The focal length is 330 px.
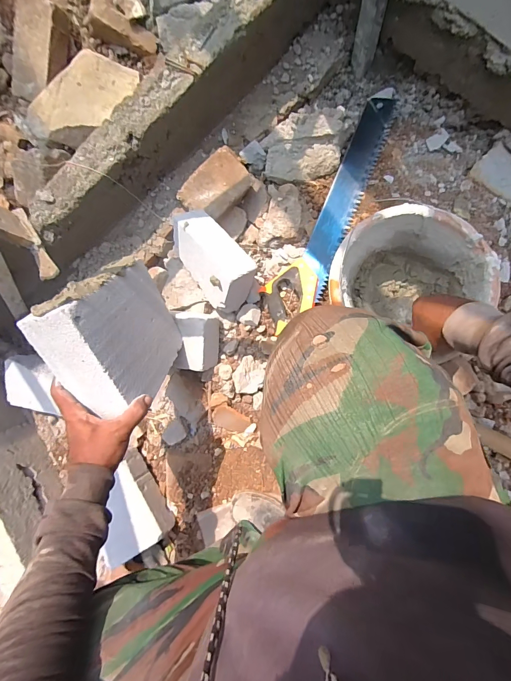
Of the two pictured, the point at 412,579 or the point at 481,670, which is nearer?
the point at 481,670

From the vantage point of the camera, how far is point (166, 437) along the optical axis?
777 mm

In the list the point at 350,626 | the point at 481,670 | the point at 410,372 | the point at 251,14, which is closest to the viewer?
the point at 481,670

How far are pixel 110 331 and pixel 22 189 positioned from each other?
55.8 centimetres

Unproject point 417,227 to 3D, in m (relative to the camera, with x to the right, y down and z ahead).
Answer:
(0.275, -0.193, 0.565)

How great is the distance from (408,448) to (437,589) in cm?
9.2

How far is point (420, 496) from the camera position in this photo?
0.275 m

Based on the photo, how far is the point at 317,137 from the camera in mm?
725

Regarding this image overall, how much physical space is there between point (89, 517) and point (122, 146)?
64.8 centimetres

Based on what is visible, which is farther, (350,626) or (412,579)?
(412,579)

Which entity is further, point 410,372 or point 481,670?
point 410,372

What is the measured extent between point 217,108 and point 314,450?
2.548 ft

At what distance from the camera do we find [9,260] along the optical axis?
666 mm

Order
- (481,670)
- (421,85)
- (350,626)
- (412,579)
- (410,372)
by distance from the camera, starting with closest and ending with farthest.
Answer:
1. (481,670)
2. (350,626)
3. (412,579)
4. (410,372)
5. (421,85)

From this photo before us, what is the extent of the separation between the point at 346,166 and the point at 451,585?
29.70 inches

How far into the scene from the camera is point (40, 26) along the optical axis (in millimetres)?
771

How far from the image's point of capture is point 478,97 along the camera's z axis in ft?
2.165

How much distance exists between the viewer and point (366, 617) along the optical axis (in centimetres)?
19.6

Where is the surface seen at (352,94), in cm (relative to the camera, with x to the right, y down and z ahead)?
(23.3, -58.9, 79.3)

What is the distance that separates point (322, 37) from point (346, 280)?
58.0 cm

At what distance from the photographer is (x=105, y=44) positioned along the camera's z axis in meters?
0.831

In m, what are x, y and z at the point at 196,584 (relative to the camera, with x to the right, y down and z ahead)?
(-0.076, 0.315, 0.428)

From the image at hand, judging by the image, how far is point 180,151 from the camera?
0.769 meters
